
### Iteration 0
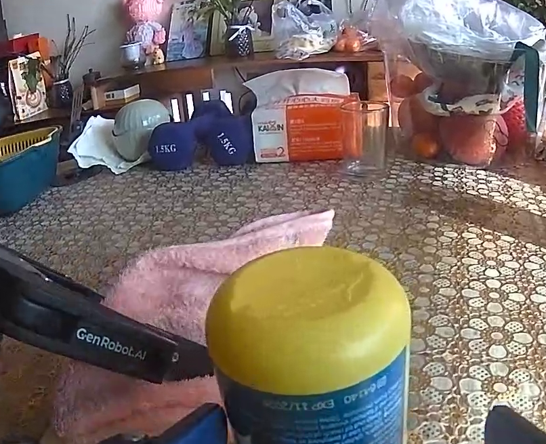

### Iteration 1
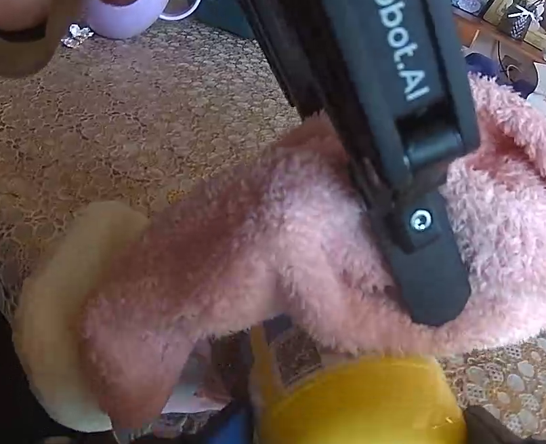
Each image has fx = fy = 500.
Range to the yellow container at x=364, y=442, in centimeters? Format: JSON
{"value_cm": 10.3}

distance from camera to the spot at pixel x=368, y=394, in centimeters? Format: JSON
{"value_cm": 10.7}

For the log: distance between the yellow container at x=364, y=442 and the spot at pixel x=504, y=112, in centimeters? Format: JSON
{"value_cm": 9.5}

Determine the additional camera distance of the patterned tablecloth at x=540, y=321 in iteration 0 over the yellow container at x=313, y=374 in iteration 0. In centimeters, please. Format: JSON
{"value_cm": 16.4}

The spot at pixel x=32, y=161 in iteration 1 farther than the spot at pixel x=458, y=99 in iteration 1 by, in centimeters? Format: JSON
{"value_cm": 20.9}

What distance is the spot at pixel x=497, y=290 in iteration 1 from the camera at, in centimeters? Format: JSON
{"value_cm": 13.3}

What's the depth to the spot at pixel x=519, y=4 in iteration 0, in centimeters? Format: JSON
{"value_cm": 159.8}

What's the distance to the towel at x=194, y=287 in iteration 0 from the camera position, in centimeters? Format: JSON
{"value_cm": 25.2}

